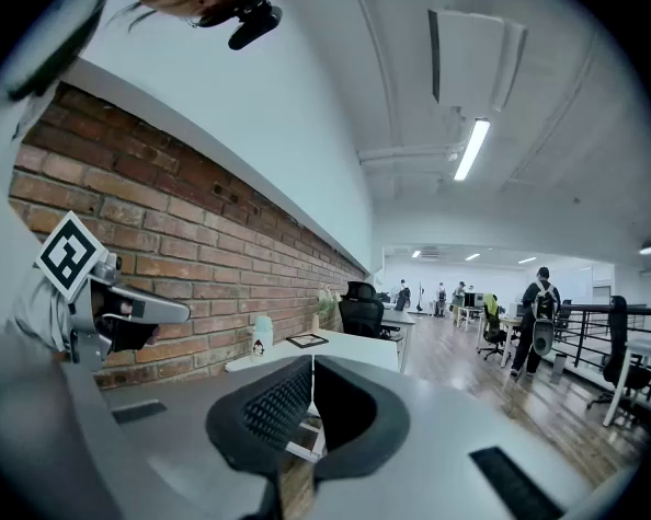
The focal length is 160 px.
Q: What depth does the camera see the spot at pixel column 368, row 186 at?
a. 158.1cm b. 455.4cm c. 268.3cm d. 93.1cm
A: c. 268.3cm
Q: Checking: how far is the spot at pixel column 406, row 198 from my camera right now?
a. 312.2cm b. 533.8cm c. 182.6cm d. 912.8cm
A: a. 312.2cm
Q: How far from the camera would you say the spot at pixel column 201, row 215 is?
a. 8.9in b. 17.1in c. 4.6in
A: b. 17.1in
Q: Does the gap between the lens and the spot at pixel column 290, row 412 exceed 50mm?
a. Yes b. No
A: a. Yes
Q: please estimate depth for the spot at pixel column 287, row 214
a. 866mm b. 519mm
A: a. 866mm
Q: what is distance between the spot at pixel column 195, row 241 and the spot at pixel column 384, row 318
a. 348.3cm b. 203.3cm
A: b. 203.3cm
